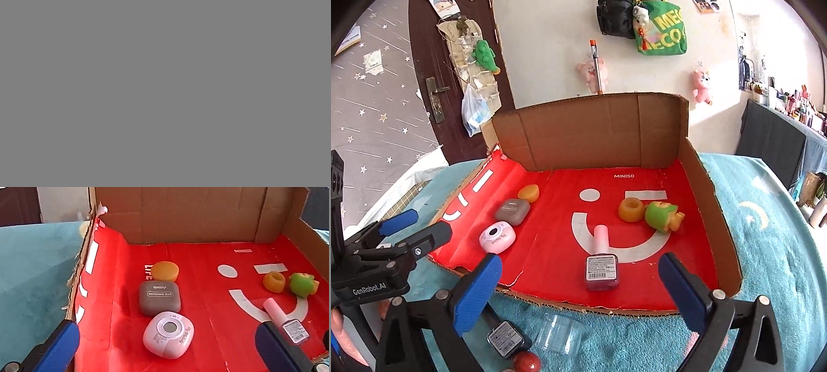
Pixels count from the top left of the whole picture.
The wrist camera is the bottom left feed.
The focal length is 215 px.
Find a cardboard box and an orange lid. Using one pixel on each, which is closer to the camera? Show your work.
Cardboard box: pixel (203, 203), depth ~ 33.4 cm
Orange lid: pixel (165, 271), depth ~ 28.6 cm
Depths: 28.6 < 33.4
Closer: orange lid
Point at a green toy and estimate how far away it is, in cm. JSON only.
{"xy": [302, 283], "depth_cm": 26.9}
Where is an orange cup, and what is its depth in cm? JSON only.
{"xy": [274, 281], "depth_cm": 28.7}
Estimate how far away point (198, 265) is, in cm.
32.9
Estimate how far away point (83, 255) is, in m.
0.224
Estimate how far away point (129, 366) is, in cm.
18.8
